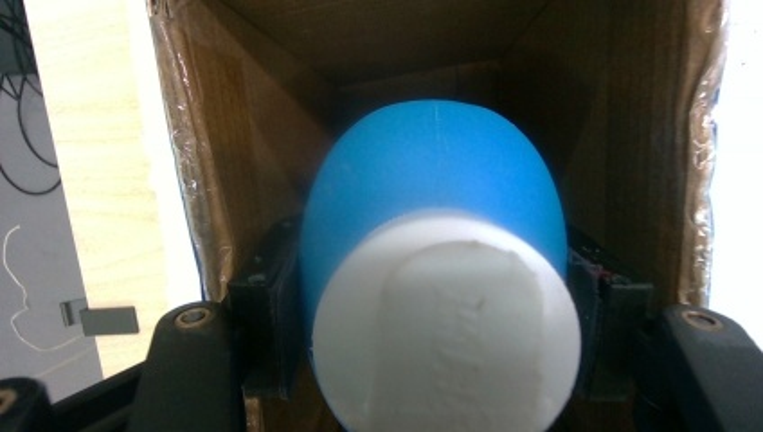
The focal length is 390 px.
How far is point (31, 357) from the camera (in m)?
1.175
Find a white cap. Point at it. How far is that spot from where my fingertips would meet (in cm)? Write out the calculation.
Where the fingertips would meet: at (416, 238), depth ≈ 11.2 cm
White cap: at (447, 332), depth ≈ 5.7 cm
Forward = object depth - fingertip depth = 5.7 - 11.2 = -5.5 cm
Right of the fingertips ≈ -0.1 cm
Down from the fingertips ≈ 1.0 cm
Straight-line distance = √(forward² + right² + down²) = √((-5.5)² + (-0.1)² + 1.0²) = 5.6 cm
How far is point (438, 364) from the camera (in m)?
0.058
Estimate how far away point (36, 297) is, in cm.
114.9
